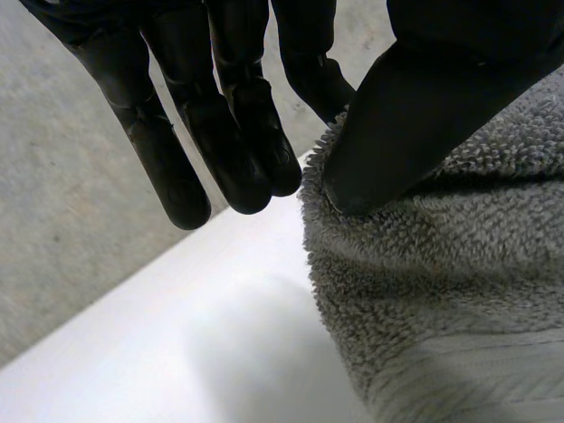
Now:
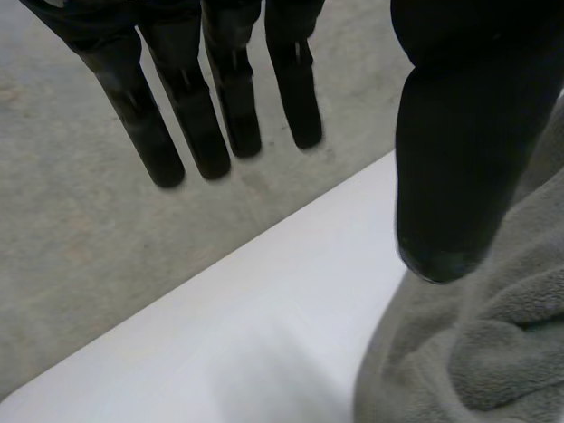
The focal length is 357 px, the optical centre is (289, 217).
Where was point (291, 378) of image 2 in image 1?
[282, 415]
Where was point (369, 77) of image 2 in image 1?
[339, 15]
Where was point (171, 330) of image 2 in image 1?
[92, 352]
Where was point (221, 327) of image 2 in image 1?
[163, 339]
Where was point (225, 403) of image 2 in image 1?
out of view
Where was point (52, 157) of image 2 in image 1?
out of view
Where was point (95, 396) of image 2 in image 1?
out of view
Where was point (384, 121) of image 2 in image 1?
[360, 70]
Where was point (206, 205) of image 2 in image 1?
[142, 177]
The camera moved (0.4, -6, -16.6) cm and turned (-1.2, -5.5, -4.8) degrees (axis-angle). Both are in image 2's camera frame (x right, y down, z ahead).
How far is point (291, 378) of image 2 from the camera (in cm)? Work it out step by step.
In image 1: (282, 415)
Lens distortion: small
Without the rotation = (282, 415) rotated by (1.2, 5.5, 4.8) degrees = (300, 406)
Shift in y = 406 − 378 = 28 px
Pixels from centre = 406 − 217 = 189 px
Depth = (focal length × move down − pixels from centre × move ahead) / shift = (357 × (-6) − 189 × (-16.6)) / 28 = (-2142 − (-3137.4)) / 28 = 995.4 / 28 = 35.5 cm
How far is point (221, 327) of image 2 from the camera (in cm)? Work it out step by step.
In image 1: (163, 339)
Lens distortion: small
Without the rotation = (163, 339) rotated by (1.2, 5.5, 4.8) degrees = (192, 318)
Shift in x = 192 − 221 = -29 px
Pixels from centre = 192 − 289 = -97 px
Depth = (focal length × move right − pixels from centre × move ahead) / shift = (357 × 0.4 − (-97) × (-16.6)) / (-29) = (142.8 − 1610.2) / (-29) = -1467.4 / (-29) = 50.6 cm
